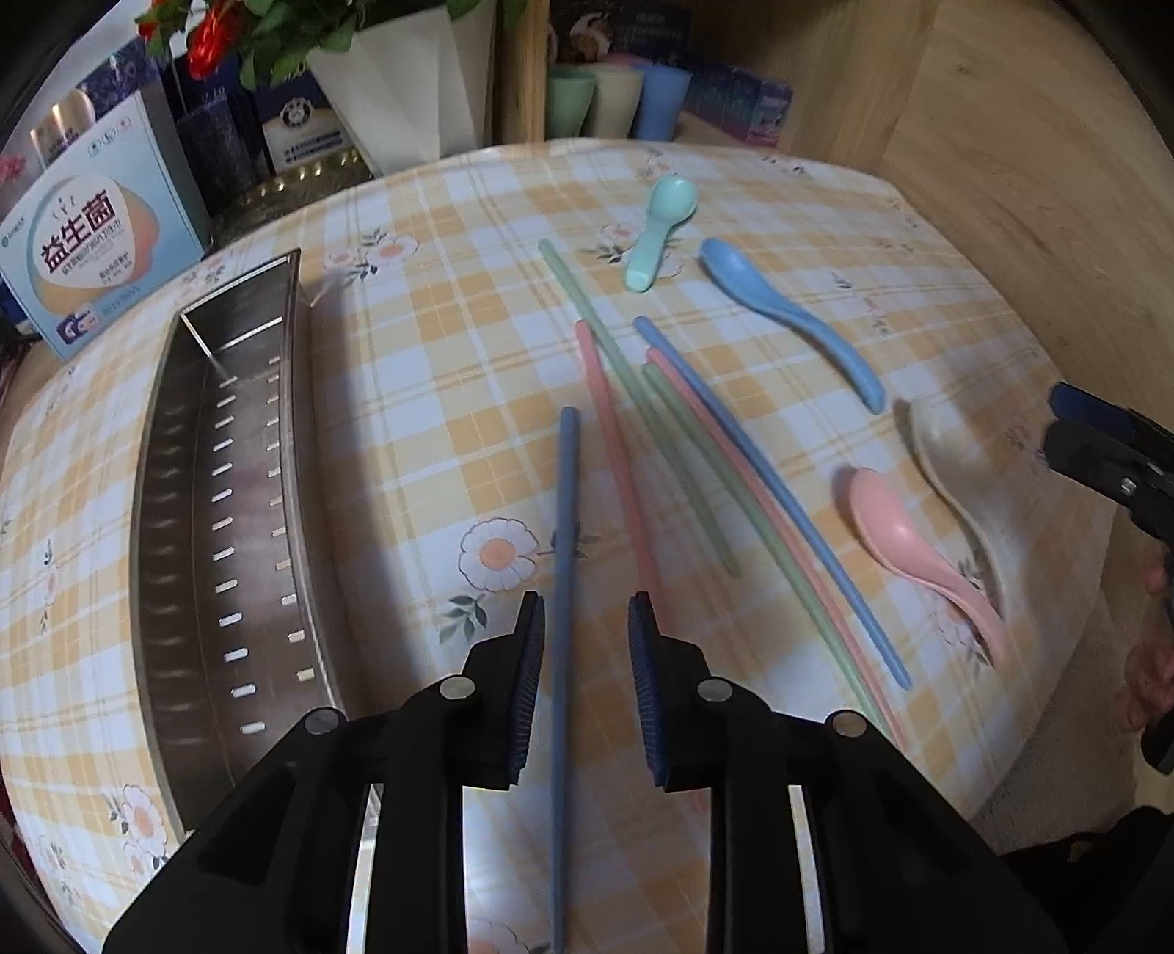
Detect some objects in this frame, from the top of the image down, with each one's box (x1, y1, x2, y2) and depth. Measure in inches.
mint green spoon: [625, 175, 699, 292], 11.2 in
blue spoon: [700, 238, 886, 415], 9.7 in
green chopstick: [538, 239, 741, 578], 7.8 in
pink chopstick: [575, 321, 671, 632], 6.7 in
pink chopstick: [646, 348, 907, 750], 7.1 in
beige spoon: [909, 399, 1007, 619], 8.4 in
blue chopstick: [551, 407, 580, 954], 7.0 in
pink spoon: [848, 468, 1007, 668], 6.8 in

